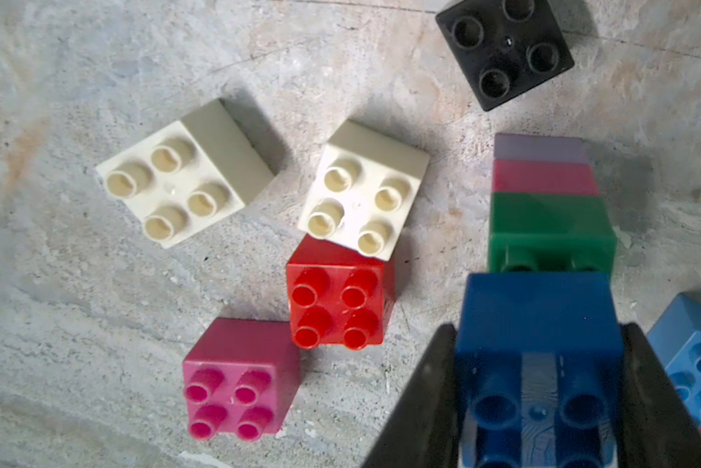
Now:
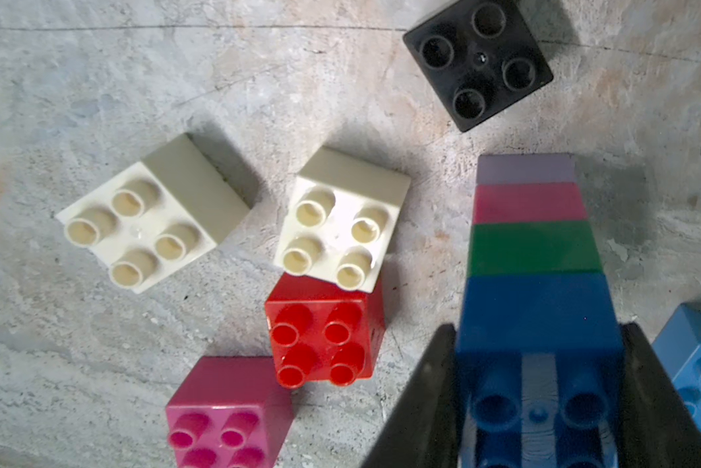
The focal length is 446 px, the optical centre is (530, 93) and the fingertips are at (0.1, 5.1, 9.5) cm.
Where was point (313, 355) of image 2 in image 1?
[328, 318]
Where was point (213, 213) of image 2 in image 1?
[240, 177]
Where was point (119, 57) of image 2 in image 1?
[161, 21]
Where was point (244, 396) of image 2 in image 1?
[258, 355]
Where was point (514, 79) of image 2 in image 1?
[538, 63]
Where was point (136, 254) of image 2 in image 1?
[168, 209]
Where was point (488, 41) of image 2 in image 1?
[516, 26]
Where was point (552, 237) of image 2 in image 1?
[563, 219]
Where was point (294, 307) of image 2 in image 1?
[313, 271]
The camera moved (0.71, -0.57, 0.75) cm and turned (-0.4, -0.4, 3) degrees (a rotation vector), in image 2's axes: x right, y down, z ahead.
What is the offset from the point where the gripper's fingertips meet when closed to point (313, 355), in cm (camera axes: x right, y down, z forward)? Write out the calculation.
Same point in image 1: (328, 318)
Lens distortion: small
Corrected for the turn = (328, 318) rotated by (0.4, 0.4, -3) degrees = (344, 324)
Shift in x = 344 − 313 = 31 px
Pixels from centre = 344 − 530 = -186 px
Depth = (focal length × move right − pixels from centre × move ahead) / shift = (446 × 0.71 − (-186) × 0.75) / 31 = (316.66 − (-139.5)) / 31 = 456.16 / 31 = 14.7 cm
Right of the camera ≈ -7.2 cm
Down from the camera ≈ 8.1 cm
From the fingertips = (right, down, depth) − fingertips = (-7.2, 8.1, 14.7) − (0.1, 5.1, 9.5) = (-7.3, 3.0, 5.2) cm
If I closed now, would that point be between the fingertips? no
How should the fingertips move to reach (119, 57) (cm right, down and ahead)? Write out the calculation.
Same point in image 1: (161, 21)
Lens distortion: small
Corrected for the turn = (161, 21) rotated by (0.4, 0.4, -3) degrees = (163, 37)
Shift in x = 163 − 119 = 44 px
Pixels from centre = 163 − 530 = -367 px
Depth = (focal length × move right − pixels from centre × move ahead) / shift = (446 × 0.71 − (-367) × 0.75) / 44 = (316.66 − (-275.25)) / 44 = 591.91 / 44 = 13.5 cm
Right of the camera ≈ -12.6 cm
Down from the camera ≈ -1.0 cm
From the fingertips = (right, down, depth) − fingertips = (-12.6, -1.0, 13.5) − (0.1, 5.1, 9.5) = (-12.7, -6.1, 4.0) cm
If I closed now, would that point be between the fingertips? no
